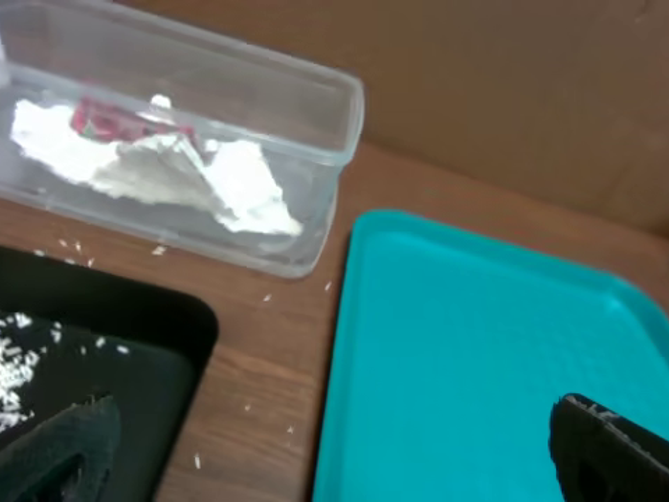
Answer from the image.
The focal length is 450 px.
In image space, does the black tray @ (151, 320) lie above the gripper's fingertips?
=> Yes.
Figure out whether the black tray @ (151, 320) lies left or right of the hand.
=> Confirmed: left.
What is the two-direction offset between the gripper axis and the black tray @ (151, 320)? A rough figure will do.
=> Shift 11 cm left and 7 cm down.
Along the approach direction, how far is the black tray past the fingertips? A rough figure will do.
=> 14 cm along the approach axis.
